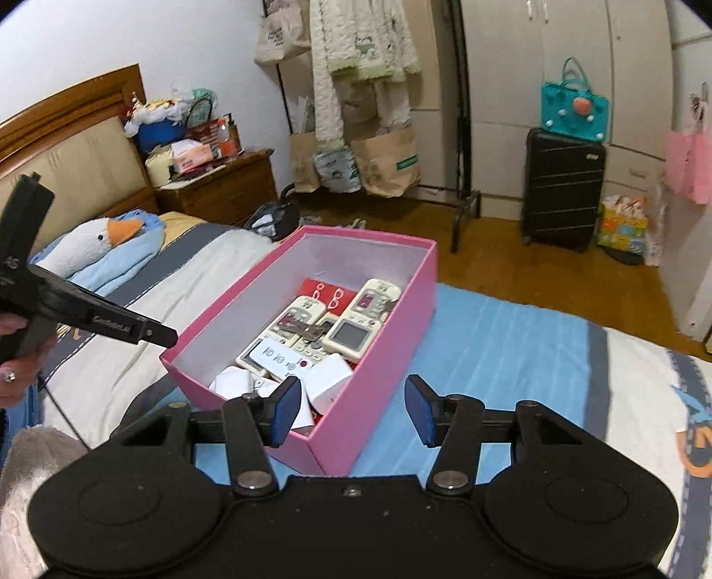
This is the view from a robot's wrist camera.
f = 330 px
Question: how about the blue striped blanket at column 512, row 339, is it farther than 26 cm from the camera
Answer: Yes

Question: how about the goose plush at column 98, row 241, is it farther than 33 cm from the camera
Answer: Yes

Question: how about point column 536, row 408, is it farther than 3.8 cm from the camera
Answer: Yes

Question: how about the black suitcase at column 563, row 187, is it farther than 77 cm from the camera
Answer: Yes

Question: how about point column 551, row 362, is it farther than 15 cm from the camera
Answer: Yes

